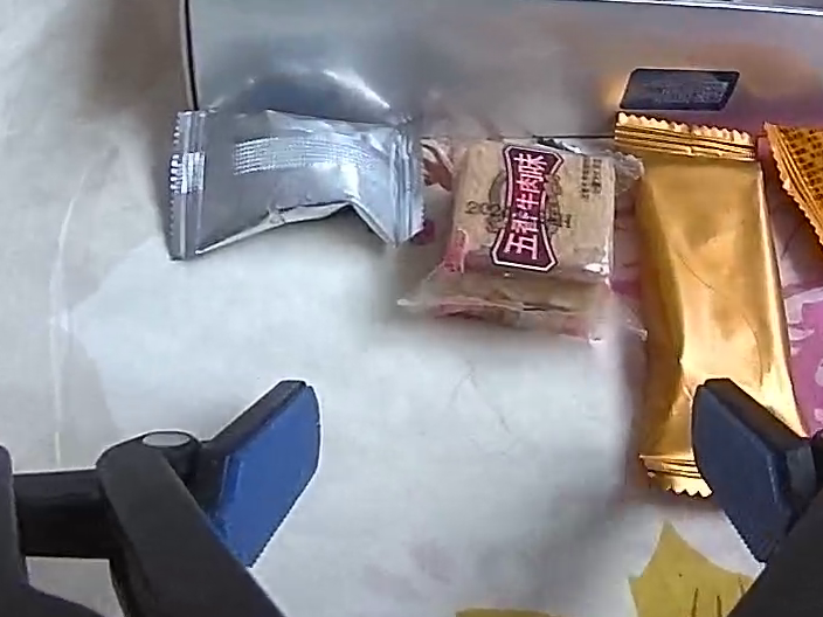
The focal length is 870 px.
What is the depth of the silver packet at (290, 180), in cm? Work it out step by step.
True size ≈ 6.0 cm
Endpoints: (168, 186), (421, 174)
Size in the image = √((421 − 168)² + (186 − 174)²) = 253 px
Depth = focal length × true size / size in the image = 870 × 6.0 / 253 = 20.6 cm
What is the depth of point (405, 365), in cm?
17.8
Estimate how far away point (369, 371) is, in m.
0.18
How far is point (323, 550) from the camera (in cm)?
14.7
